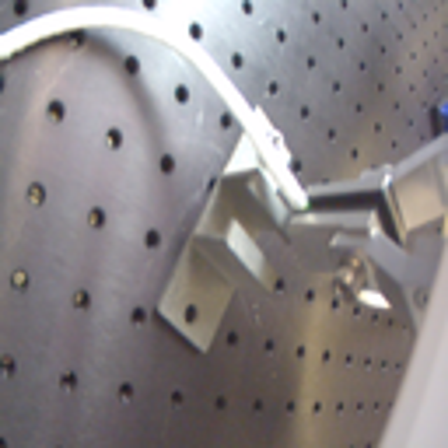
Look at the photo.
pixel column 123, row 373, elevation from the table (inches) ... 0.0
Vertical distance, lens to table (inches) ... 5.7
